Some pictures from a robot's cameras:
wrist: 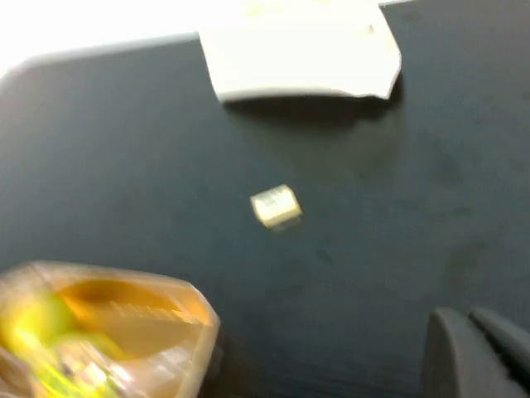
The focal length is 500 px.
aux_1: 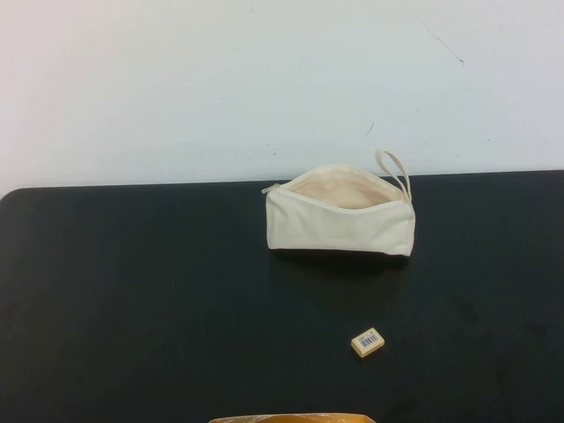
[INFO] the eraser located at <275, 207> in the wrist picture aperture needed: 0.038 m.
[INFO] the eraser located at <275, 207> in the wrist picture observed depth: 0.436 m.
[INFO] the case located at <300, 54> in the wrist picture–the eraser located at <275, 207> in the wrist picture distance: 0.189 m.
